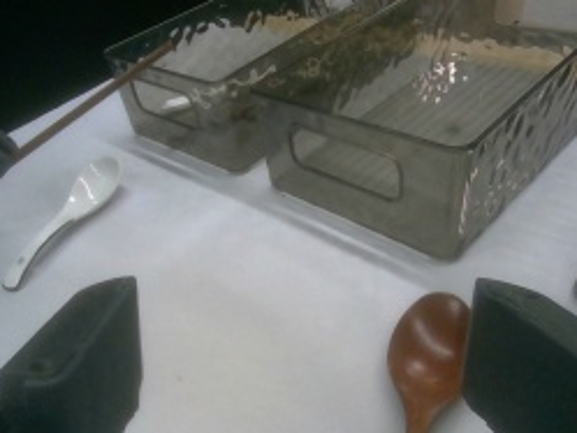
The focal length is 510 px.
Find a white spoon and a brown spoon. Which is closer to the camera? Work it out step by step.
White spoon: pixel (96, 186), depth ≈ 40.3 cm
Brown spoon: pixel (425, 353), depth ≈ 23.1 cm
Comparison: 23.1 < 40.3
Answer: brown spoon
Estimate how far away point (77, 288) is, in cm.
33.7
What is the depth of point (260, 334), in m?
0.281
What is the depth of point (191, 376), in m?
0.269
